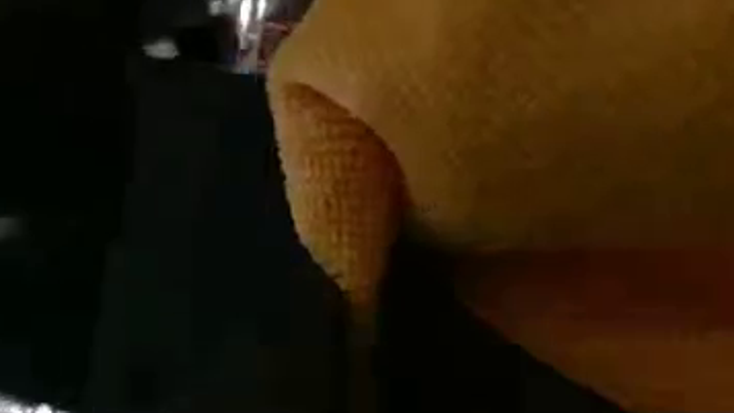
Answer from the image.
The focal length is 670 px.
- How far does the camera sit from the spot at (x=323, y=323) (inches)?
- 3.0 inches
- Where along the depth axis is the spot at (x=654, y=329), counting from the camera (inches)?
- 3.7 inches
- Find the distance between the spot at (x=595, y=15) and the camera. I need it in inches.
- 3.1 inches
- Say the depth of the spot at (x=334, y=329). I need it in inches.
- 3.0 inches
- What's the depth to the spot at (x=352, y=309) (inches)?
- 3.2 inches
- Give me the range from the camera to the spot at (x=389, y=124). I need it in inches.
- 3.4 inches
- What depth does the camera see the spot at (x=533, y=40) at (inches)?
- 3.2 inches
